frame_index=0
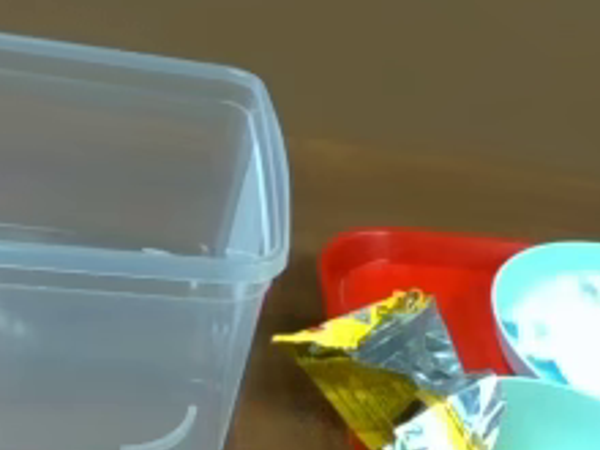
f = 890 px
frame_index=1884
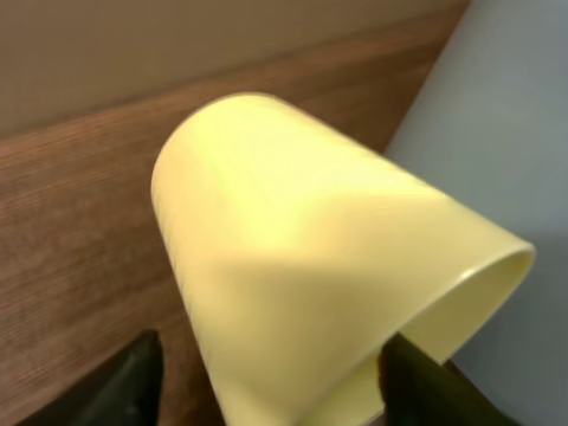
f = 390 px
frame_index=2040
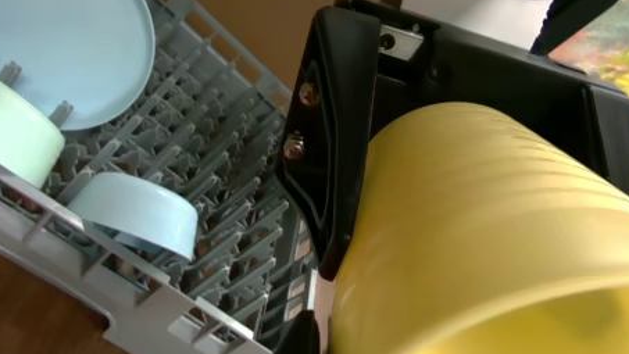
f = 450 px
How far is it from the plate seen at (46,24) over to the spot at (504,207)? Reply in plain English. The spot at (504,207) lies at a distance from the plate seen at (46,24) of about 0.479 meters.
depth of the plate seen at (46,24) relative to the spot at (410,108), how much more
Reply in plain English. Along the optical axis, the plate seen at (46,24) is offset behind the spot at (410,108) by 0.275 meters.
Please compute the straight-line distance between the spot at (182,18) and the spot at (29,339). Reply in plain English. The real-world distance between the spot at (182,18) and the spot at (29,339) is approximately 0.500 meters.
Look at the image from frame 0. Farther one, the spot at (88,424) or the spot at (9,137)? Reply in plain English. Out of the spot at (88,424) and the spot at (9,137), the one further from the camera is the spot at (9,137).
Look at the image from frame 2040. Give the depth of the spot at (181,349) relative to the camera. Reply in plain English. The spot at (181,349) appears at a camera distance of 0.426 meters.
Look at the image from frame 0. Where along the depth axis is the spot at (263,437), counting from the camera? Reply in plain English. Looking through the camera, the spot at (263,437) is about 0.358 meters away.
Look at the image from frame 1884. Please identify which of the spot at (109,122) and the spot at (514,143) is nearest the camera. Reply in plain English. Of the spot at (109,122) and the spot at (514,143), the lower depth value goes to the spot at (514,143).
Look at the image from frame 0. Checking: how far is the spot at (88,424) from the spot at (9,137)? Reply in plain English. The segment joining the spot at (88,424) and the spot at (9,137) has a length of 0.160 meters.
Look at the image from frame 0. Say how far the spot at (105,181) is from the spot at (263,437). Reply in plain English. The Euclidean distance from the spot at (105,181) to the spot at (263,437) measures 0.152 meters.
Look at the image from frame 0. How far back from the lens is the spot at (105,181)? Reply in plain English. The spot at (105,181) has a depth from the camera of 0.435 meters.
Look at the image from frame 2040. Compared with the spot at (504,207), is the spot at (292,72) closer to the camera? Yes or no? No
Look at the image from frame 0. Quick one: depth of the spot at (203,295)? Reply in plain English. The spot at (203,295) lies at roughly 0.290 meters from the camera.
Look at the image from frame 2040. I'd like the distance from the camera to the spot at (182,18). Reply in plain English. Looking through the camera, the spot at (182,18) is about 0.703 meters away.
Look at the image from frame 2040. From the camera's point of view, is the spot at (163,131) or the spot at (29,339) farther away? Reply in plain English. Between the spot at (29,339) and the spot at (163,131), the greater distance from the camera belongs to the spot at (163,131).
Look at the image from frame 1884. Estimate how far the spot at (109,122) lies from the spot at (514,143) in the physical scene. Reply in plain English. Taking depth into account, the spot at (514,143) and the spot at (109,122) are 0.161 meters apart.
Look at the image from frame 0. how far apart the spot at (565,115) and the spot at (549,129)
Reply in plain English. Measured in 3D, the distance from the spot at (565,115) to the spot at (549,129) is 0.015 meters.
